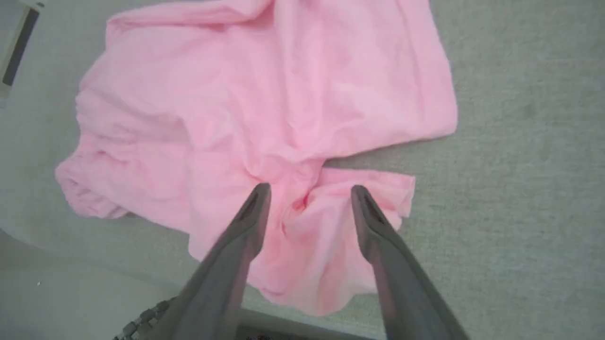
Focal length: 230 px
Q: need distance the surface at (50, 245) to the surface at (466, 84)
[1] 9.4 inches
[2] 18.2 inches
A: [2]
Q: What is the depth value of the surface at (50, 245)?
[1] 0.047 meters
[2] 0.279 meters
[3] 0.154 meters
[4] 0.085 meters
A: [2]
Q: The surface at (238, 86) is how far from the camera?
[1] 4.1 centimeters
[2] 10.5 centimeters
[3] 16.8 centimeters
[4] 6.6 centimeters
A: [3]
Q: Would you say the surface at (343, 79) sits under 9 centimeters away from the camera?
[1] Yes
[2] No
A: [2]
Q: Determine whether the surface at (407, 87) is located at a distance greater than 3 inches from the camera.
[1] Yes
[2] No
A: [1]
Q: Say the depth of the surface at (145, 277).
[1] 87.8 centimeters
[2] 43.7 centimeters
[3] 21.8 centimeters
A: [3]
